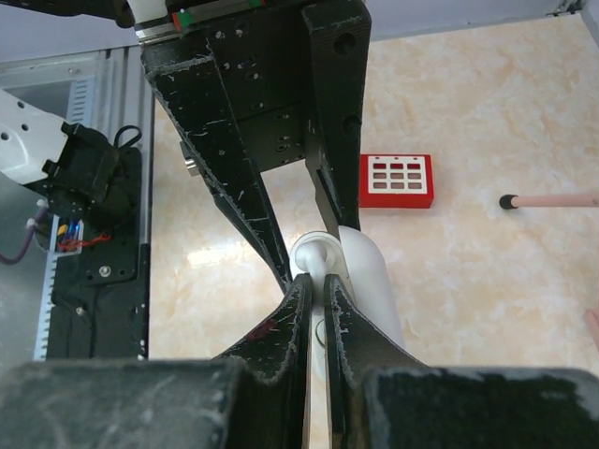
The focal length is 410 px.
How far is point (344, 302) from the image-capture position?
0.362 ft

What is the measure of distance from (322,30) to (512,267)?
448 millimetres

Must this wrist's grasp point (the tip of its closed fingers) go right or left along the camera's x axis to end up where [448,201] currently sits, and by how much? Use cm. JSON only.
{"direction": "right", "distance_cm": 19.0}

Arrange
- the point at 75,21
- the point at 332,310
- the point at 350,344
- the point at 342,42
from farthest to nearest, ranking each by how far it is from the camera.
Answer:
the point at 75,21, the point at 342,42, the point at 332,310, the point at 350,344

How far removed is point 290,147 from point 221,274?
1.142 ft

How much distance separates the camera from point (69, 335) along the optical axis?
0.50 meters

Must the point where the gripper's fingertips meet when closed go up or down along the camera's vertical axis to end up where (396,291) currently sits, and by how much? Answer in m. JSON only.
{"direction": "down", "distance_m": 0.059}

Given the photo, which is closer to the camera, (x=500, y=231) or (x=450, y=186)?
(x=500, y=231)

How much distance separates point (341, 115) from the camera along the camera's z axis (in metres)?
0.15

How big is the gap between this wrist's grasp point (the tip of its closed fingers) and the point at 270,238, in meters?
0.03

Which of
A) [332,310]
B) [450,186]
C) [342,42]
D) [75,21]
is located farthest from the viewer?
[75,21]

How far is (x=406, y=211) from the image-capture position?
522 millimetres

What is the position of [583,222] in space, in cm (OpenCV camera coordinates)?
(36.6, -0.3, 49.0)

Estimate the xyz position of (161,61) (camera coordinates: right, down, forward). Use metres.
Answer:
(-0.041, -0.049, 0.126)

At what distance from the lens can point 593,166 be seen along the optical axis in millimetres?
521

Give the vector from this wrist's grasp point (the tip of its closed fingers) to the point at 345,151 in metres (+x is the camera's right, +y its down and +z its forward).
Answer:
(0.011, -0.051, 0.013)

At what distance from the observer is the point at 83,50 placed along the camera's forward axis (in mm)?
694

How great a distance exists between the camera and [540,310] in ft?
1.49

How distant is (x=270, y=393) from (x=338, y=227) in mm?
132

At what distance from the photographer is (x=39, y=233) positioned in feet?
1.84

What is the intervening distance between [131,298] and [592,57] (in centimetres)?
76.0

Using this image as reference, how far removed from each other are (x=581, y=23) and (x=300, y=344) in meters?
0.80

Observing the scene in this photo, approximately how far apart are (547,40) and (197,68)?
27.60 inches

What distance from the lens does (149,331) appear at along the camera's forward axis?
495 millimetres

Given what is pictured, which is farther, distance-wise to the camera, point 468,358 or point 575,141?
point 575,141

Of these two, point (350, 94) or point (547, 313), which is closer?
point (350, 94)

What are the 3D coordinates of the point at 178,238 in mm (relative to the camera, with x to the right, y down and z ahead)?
(-157, 18, 542)
